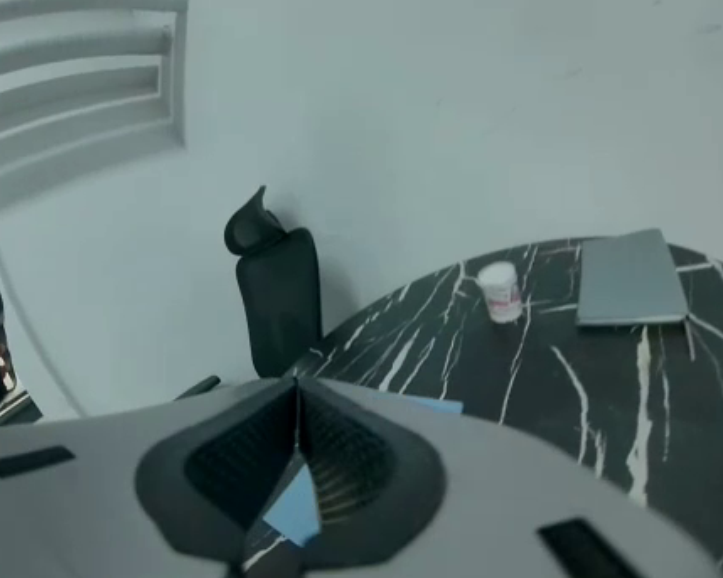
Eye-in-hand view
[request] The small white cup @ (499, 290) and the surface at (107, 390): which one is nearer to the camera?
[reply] The small white cup @ (499, 290), it seems.
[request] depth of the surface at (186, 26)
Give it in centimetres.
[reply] That's 51.6cm.
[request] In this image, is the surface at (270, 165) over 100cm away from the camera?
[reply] No
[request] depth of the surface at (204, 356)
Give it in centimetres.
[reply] The camera is 93.5cm from the surface at (204, 356).
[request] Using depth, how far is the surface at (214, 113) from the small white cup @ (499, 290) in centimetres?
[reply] It comes to 107.5cm.
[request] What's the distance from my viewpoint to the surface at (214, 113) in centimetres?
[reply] Approximately 72.4cm.
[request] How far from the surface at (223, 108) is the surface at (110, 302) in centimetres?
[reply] Around 86.3cm, point to point.
